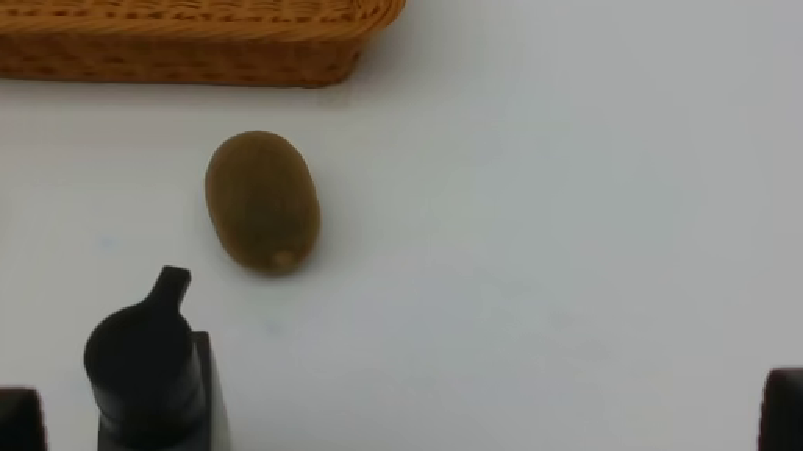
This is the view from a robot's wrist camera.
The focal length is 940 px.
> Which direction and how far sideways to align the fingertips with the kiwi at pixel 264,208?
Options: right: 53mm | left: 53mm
left: 53mm
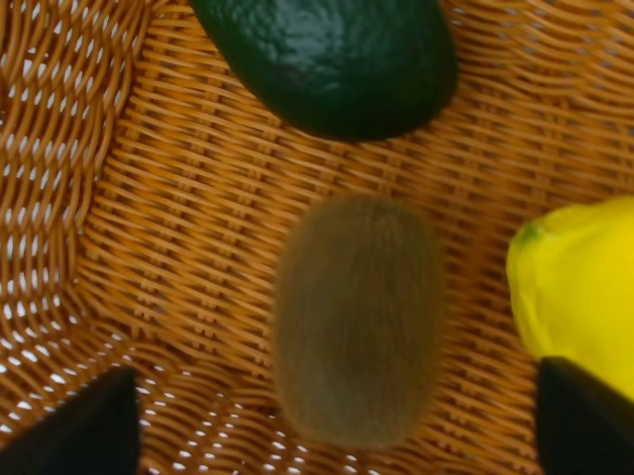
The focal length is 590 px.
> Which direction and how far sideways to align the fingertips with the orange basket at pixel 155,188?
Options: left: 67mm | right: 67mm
left: 67mm
